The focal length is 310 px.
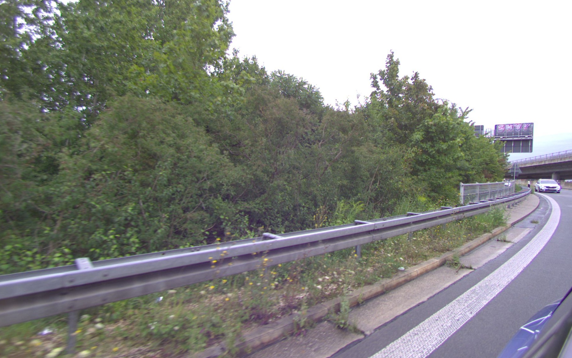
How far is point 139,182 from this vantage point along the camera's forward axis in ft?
16.6

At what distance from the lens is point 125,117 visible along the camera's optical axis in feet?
18.4

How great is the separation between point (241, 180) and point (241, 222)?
3.07 ft

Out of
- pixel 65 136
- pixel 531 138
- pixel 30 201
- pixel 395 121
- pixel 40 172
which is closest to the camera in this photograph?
pixel 65 136

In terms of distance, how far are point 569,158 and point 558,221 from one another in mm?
56485

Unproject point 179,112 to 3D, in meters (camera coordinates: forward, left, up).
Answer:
(7.31, 2.56, 1.53)

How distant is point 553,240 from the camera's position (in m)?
7.39

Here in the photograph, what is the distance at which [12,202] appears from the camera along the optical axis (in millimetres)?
4280

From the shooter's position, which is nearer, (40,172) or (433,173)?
(40,172)

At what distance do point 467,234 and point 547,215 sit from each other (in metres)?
7.68

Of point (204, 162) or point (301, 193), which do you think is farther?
point (301, 193)

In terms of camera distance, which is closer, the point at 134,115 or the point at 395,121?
the point at 134,115

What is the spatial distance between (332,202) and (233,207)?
3.05 m

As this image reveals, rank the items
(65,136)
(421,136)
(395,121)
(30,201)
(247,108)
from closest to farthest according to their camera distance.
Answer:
(65,136) → (30,201) → (247,108) → (395,121) → (421,136)

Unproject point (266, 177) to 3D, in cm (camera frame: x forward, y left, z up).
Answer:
(657, 42, 2)

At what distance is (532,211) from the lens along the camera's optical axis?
42.4 feet

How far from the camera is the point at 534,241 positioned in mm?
7329

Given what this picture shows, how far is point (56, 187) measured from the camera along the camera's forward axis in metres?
4.07

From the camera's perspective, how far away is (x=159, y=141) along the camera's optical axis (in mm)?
5200

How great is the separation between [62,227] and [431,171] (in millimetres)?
13162

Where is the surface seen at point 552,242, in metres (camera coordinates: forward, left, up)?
(7.18, -6.23, -1.43)

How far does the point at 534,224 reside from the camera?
10.1 meters

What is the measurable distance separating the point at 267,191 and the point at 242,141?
173cm
